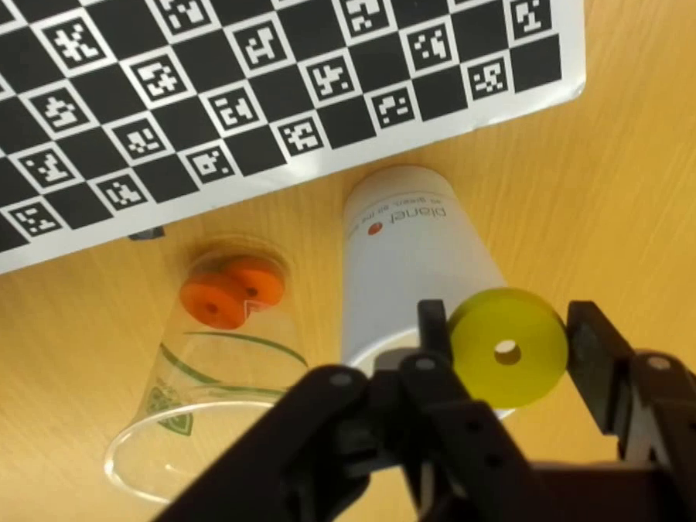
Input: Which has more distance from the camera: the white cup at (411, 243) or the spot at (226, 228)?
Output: The spot at (226, 228)
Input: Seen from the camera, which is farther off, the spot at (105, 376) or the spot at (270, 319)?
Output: The spot at (105, 376)
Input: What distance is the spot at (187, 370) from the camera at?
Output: 27.3 cm
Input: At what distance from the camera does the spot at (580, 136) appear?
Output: 27.0 cm
